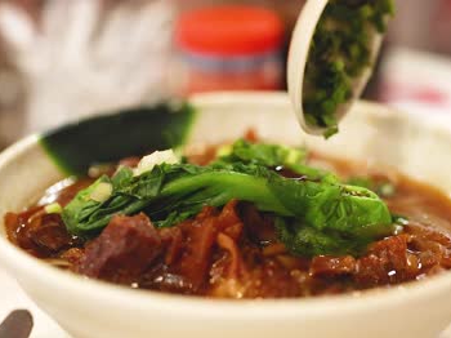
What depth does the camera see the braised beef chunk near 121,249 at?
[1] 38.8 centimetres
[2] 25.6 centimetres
[1]
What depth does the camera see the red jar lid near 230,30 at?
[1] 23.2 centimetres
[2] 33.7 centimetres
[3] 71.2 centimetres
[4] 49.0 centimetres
[3]
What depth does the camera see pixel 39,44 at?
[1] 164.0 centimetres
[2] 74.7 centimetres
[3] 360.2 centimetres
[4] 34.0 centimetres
[2]
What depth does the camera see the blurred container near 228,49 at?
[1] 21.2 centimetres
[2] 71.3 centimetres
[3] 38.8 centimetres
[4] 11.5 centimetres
[2]
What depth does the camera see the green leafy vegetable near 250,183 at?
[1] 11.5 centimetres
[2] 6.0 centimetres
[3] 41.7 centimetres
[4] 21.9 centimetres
[3]
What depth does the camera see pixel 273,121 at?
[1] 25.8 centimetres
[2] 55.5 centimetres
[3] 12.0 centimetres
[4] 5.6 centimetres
[2]
